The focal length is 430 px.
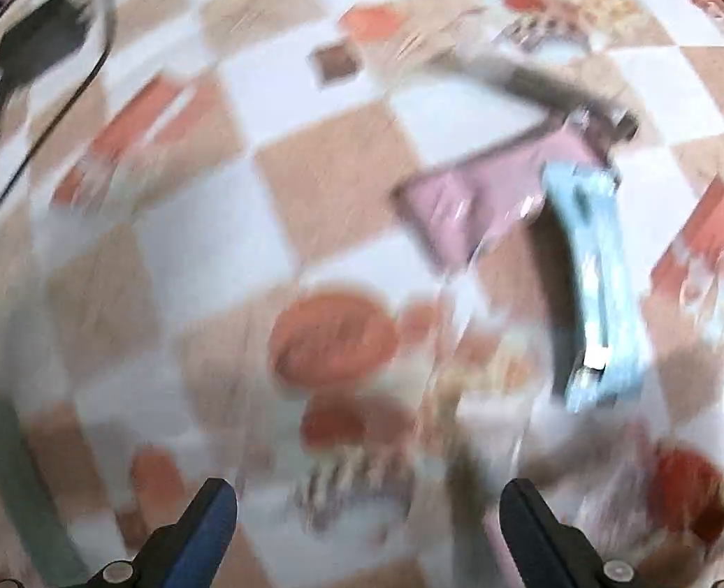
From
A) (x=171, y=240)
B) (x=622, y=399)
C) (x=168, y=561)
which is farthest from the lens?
(x=171, y=240)

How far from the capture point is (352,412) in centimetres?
16.9

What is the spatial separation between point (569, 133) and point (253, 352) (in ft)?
0.571

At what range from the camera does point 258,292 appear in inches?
7.09

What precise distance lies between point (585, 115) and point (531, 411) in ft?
0.471

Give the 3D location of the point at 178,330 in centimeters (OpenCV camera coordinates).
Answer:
(-8.2, 1.4, 18.1)

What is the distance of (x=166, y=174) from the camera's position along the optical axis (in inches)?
7.43

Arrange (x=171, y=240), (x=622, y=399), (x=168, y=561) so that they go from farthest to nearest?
(x=171, y=240), (x=622, y=399), (x=168, y=561)

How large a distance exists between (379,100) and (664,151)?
0.476ft

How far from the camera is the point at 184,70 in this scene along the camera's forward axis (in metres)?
0.197

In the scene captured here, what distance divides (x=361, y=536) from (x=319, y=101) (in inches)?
7.66

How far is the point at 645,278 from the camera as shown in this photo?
165 millimetres

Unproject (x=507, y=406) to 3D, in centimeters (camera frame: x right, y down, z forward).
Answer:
(5.9, 4.4, 16.3)

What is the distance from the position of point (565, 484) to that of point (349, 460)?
0.093m

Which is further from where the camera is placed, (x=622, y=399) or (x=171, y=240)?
(x=171, y=240)

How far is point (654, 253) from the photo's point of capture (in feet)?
0.546

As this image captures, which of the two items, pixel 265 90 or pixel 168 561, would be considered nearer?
pixel 168 561

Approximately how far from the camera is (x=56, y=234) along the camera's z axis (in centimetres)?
18.9

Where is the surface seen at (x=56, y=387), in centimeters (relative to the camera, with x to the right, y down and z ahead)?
(-15.6, 4.0, 17.7)

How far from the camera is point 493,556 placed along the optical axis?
0.154 metres

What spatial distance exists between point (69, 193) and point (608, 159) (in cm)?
27.1

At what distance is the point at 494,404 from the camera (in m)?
0.164

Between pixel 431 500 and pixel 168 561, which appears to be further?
pixel 431 500
